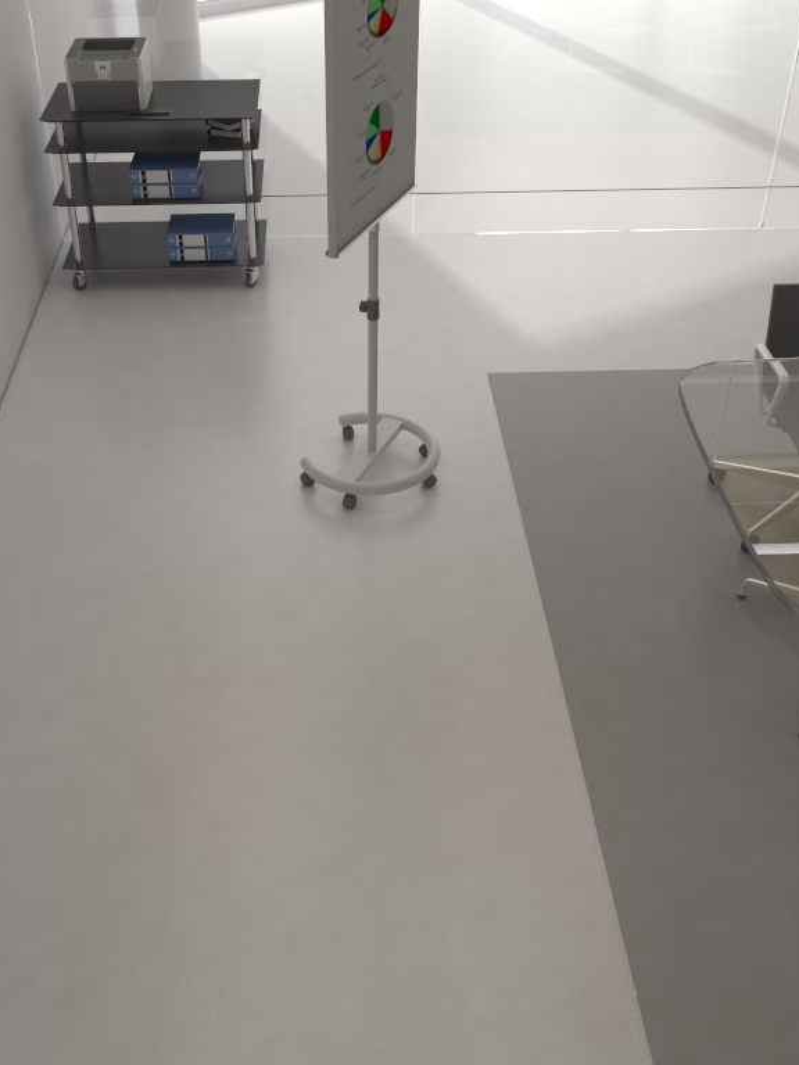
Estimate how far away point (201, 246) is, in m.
6.07
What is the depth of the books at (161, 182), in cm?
592.8
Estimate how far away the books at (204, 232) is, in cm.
606.8
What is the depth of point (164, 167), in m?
5.85
